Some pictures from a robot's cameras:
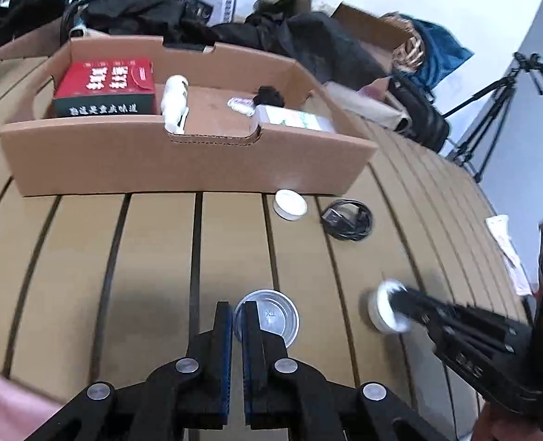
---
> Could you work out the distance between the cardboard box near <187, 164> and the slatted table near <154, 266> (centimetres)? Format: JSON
{"value_cm": 8.1}
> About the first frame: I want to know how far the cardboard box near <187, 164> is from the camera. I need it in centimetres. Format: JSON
{"value_cm": 20.8}
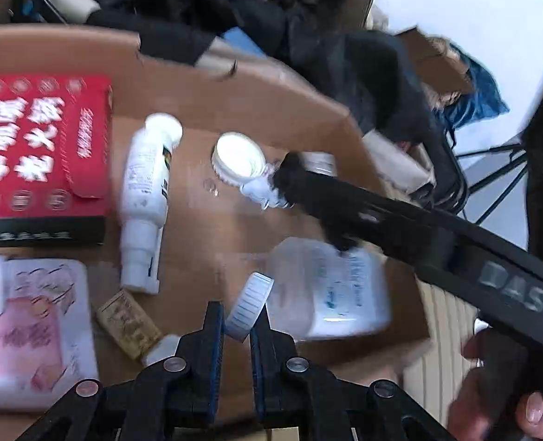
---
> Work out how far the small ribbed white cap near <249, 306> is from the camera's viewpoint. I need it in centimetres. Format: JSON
{"value_cm": 10.4}
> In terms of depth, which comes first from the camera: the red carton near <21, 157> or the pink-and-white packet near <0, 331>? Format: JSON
{"value": "pink-and-white packet"}
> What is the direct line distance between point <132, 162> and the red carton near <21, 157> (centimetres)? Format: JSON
{"value_cm": 6.4}
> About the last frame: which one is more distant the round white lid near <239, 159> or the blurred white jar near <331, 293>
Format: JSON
{"value": "round white lid"}
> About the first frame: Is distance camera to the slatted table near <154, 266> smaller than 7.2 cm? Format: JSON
{"value": false}
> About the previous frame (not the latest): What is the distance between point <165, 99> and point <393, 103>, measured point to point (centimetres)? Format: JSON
{"value_cm": 59.5}
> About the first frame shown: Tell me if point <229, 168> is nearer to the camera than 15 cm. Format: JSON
{"value": false}
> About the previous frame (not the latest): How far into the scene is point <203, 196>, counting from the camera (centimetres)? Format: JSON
{"value_cm": 23.2}
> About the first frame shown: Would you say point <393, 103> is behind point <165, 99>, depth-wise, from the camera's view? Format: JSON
{"value": true}
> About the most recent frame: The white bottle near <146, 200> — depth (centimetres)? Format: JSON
{"value_cm": 14.0}
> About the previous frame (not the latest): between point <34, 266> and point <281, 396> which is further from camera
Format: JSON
{"value": "point <34, 266>"}
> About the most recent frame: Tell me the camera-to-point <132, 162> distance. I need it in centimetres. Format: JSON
{"value_cm": 14.4}
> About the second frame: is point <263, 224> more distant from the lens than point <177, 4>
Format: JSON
{"value": false}
